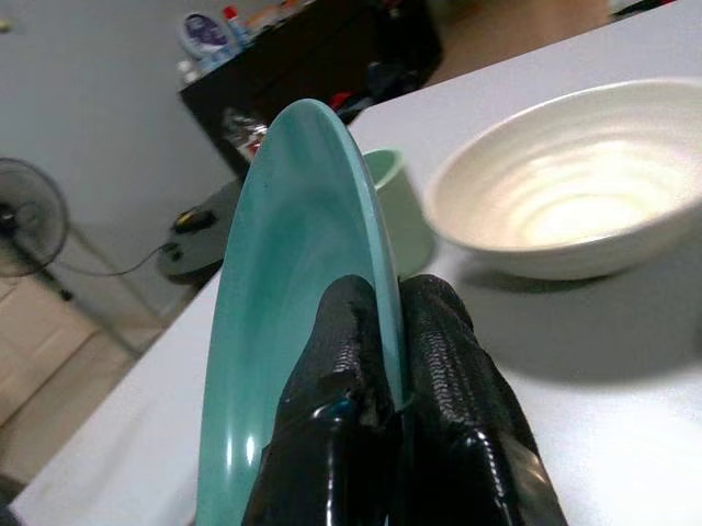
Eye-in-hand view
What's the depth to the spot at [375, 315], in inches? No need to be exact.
3 in.
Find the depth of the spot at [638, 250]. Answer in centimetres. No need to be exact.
21 cm.
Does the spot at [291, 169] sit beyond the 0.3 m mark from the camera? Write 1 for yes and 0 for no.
0
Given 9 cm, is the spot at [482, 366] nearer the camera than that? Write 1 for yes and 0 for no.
1
